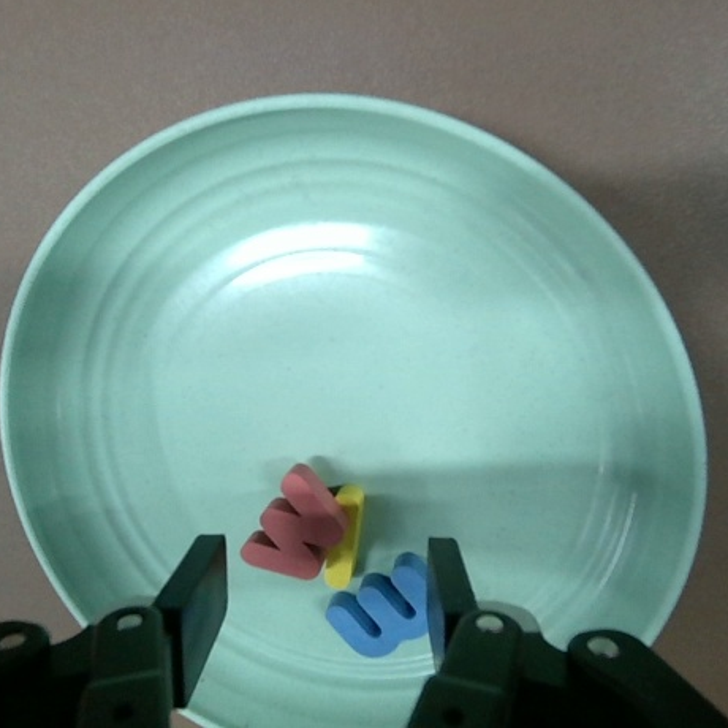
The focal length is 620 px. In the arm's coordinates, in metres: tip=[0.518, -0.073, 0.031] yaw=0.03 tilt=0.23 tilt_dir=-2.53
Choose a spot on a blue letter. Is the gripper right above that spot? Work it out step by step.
Blue letter: at (382, 606)
Where the gripper would land: (343, 546)
Gap right in the image ≈ 0.010 m
Gap up in the image ≈ -0.024 m
Image right, in the arm's axes = (cos(yaw), sin(yaw)) = (cos(0.03), sin(0.03)) = (1.000, 0.030)
Image up, in the arm's axes = (-sin(yaw), cos(yaw)) = (-0.030, 1.000)
Move = gap right * image right + gap up * image up = 0.010 * (1.000, 0.030) + (-0.024) * (-0.030, 1.000) = (0.011, -0.024) m
Goal = tip + move = (0.518, -0.073) + (0.011, -0.024) = (0.529, -0.097) m
Distance to move = sqrt(0.011^2 + (-0.024)^2) = 0.026 m
Lined up (within 0.02 m)? 0.026 >= 0.02, so no
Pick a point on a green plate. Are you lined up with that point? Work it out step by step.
Green plate: at (328, 315)
Where the gripper would land: (343, 546)
Gap right in the image ≈ -0.006 m
Gap up in the image ≈ 0.068 m
Image right, in the arm's axes = (cos(yaw), sin(yaw)) = (cos(0.03), sin(0.03)) = (1.000, 0.030)
Image up, in the arm's axes = (-sin(yaw), cos(yaw)) = (-0.030, 1.000)
Move = gap right * image right + gap up * image up = -0.006 * (1.000, 0.030) + 0.068 * (-0.030, 1.000) = (-0.008, 0.068) m
Goal = tip + move = (0.518, -0.073) + (-0.008, 0.068) = (0.510, -0.005) m
Distance to move = sqrt((-0.008)^2 + 0.068^2) = 0.068 m
Lined up (within 0.02 m)? 0.068 >= 0.02, so no
